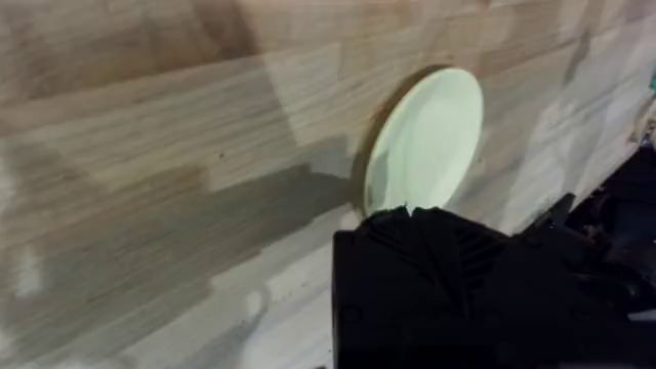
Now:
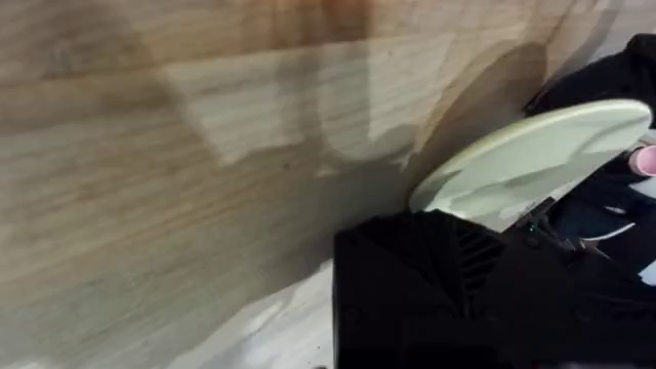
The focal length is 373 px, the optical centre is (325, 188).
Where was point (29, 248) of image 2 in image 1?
[37, 216]
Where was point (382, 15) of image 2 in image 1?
[263, 36]
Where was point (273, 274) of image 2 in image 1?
[244, 257]
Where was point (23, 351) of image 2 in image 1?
[43, 304]
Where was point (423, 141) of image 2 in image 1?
[354, 133]
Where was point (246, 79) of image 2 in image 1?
[165, 90]
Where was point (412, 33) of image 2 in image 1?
[297, 46]
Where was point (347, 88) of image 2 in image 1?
[254, 91]
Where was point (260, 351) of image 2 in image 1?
[259, 343]
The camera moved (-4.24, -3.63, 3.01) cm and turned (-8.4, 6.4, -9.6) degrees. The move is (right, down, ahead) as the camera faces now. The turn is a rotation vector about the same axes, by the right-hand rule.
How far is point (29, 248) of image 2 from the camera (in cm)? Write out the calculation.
Same point in image 1: (37, 216)
Lens distortion: small
Without the rotation = (37, 216) rotated by (8.4, -6.4, 9.6) degrees = (-35, 104)
Parallax in y = 104 - 248 = -144 px
Pixels from centre = 104 - 188 = -84 px
Depth = (focal length × move down - pixels from centre × move ahead) / parallax = (373 × (-3.63) - (-84) × 3.01) / (-144) = (-1353.99 - (-252.84)) / (-144) = -1101.15 / (-144) = 7.6 cm
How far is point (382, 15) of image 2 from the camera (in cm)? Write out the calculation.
Same point in image 1: (263, 36)
Lens distortion: small
Without the rotation = (263, 36) rotated by (8.4, -6.4, 9.6) degrees = (247, -50)
Parallax in x = 247 - 382 = -135 px
Pixels from centre = 247 - 325 = -78 px
Depth = (focal length × move right - pixels from centre × move ahead) / parallax = (373 × (-4.24) - (-78) × 3.01) / (-135) = (-1581.52 - (-234.78)) / (-135) = -1346.74 / (-135) = 10.0 cm
